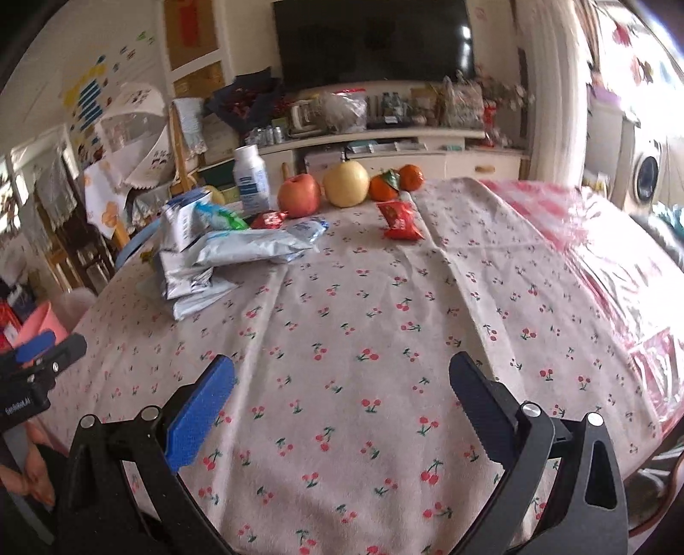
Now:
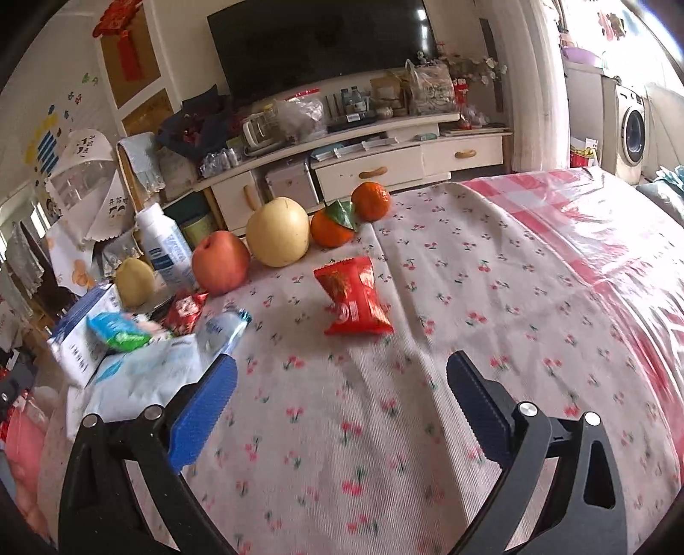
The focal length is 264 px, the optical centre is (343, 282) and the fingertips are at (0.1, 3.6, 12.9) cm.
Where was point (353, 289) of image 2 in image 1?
[402, 214]
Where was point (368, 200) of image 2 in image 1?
[409, 177]
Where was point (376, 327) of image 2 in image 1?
[414, 236]
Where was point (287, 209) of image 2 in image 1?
[357, 168]
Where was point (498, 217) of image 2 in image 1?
[496, 201]
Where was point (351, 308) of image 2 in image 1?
[401, 222]
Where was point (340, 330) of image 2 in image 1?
[393, 233]
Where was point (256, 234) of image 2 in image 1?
[333, 180]
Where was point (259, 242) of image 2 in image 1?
[334, 185]
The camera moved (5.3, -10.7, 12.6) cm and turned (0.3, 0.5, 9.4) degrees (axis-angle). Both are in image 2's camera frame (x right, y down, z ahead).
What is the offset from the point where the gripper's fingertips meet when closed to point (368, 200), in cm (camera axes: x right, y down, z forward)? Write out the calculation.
Match in image 1: (409, 177)
Lens distortion: too large to triangulate
Depth by eye ≈ 32.5 cm
Right of the camera ≈ 3.2 cm
Down from the camera ≈ -10.6 cm
Offset = (right, down, depth) - fingertips = (3.2, -10.6, 32.5) - (0.1, 3.6, 12.9) = (3.1, -14.2, 19.6) cm
If I closed now, would that point be between the fingertips? no
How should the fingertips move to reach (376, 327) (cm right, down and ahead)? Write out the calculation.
Match in image 1: (414, 236)
Lens distortion: small
Without the rotation = (414, 236) rotated by (-0.3, -0.5, -9.4) degrees = (403, 227)
Shift in y = 227 - 327 = -100 px
Pixels from centre = 227 - 282 = -55 px
Depth = (focal length * move down - pixels from centre * move ahead) / shift = (264 * (-10.7) - (-55) * 12.6) / (-100) = (-2824.8 - (-693)) / (-100) = -2131.8 / (-100) = 21.3 cm
Right of the camera = (x - centre x) * depth / focal length = (376 - 343) * 21.3 / 264 = 2.7 cm
Down from the camera = (y - centre y) * depth / focal length = (327 - 282) * 21.3 / 264 = 3.6 cm
Offset = (right, down, depth) - fingertips = (2.7, 3.6, 21.3) - (0.1, 3.6, 12.9) = (2.6, 0.0, 8.4) cm
If I closed now, would that point be between the fingertips? no
